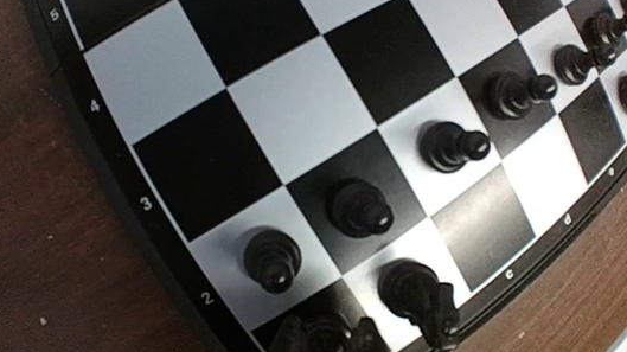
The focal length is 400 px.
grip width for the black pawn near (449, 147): 1.4 centimetres
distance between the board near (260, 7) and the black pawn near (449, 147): 6.8 centimetres
